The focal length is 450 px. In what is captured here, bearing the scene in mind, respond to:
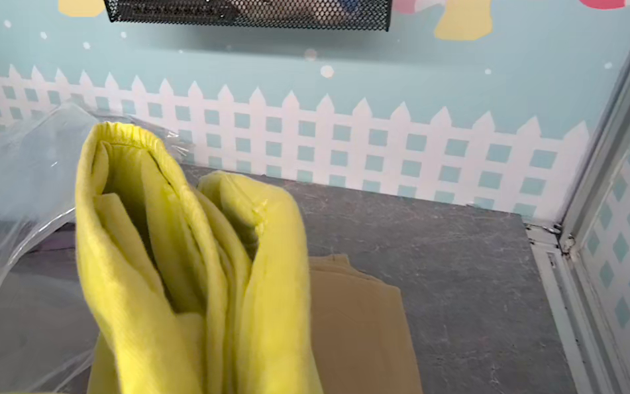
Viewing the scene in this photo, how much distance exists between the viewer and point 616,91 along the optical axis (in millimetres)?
701

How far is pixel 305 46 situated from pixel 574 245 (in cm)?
51.1

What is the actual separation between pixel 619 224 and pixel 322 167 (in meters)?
0.423

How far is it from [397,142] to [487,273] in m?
0.228

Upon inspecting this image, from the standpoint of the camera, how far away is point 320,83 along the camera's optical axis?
29.71 inches

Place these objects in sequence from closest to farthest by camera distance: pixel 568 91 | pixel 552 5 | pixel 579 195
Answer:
pixel 552 5, pixel 568 91, pixel 579 195

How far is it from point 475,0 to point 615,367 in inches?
18.50

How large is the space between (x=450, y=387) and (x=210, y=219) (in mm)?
545

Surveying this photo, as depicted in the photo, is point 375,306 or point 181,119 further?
point 181,119

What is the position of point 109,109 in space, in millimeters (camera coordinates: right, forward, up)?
(-424, 842, 167)

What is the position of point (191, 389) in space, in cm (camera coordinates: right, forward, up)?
(-2.4, 8.4, -3.3)

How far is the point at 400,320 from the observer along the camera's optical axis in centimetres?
55.6

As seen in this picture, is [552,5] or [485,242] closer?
[552,5]

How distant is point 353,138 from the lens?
0.808 metres

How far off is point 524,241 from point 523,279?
77mm

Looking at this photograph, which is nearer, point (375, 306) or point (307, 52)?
point (375, 306)

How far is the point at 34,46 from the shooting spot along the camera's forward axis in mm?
778

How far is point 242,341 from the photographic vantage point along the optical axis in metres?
0.095

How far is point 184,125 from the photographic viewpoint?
83.9 centimetres

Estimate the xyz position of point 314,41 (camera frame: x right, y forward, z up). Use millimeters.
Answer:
(-5, 712, 235)

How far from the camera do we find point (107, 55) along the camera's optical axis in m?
0.769

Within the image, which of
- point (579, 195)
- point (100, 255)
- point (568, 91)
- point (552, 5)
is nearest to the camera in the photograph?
point (100, 255)

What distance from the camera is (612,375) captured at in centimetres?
66.5
